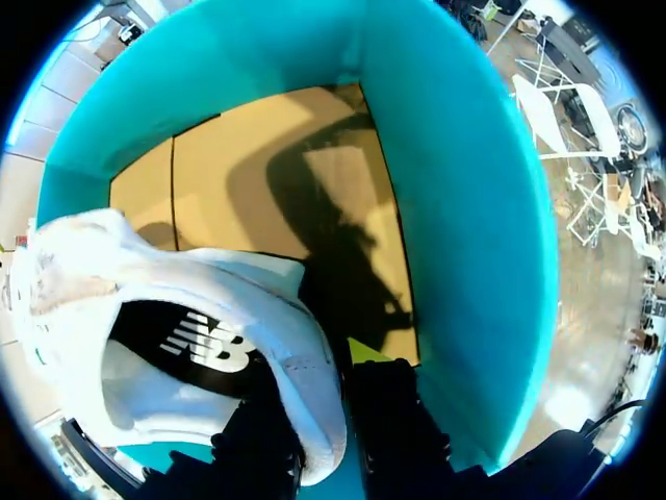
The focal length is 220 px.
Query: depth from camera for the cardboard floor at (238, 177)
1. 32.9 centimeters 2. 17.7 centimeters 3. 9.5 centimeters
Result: 2.
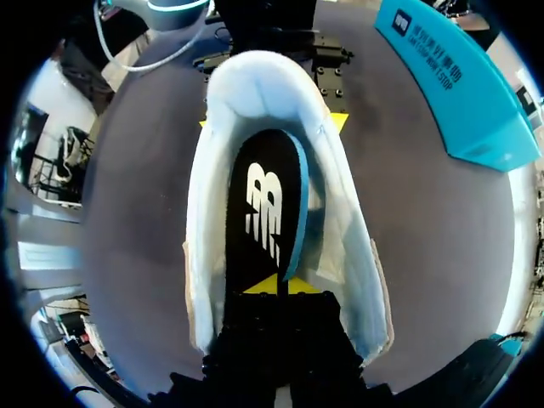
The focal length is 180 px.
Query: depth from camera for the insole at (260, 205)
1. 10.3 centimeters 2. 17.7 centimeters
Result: 1.
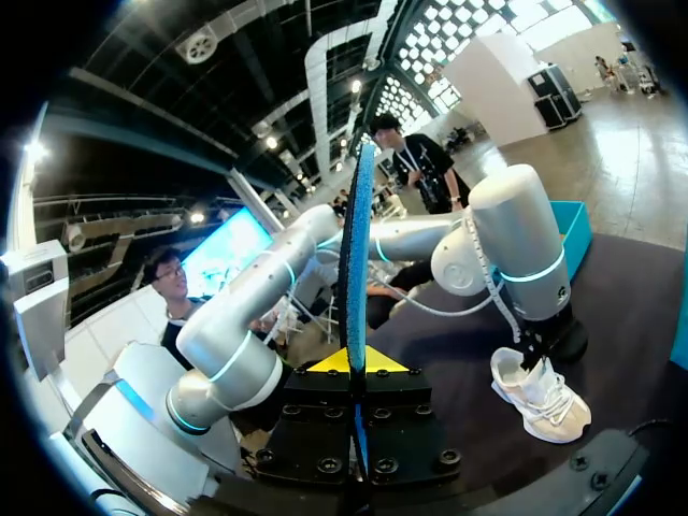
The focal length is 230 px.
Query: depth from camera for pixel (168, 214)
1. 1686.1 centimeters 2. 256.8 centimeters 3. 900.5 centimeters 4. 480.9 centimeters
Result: 4.
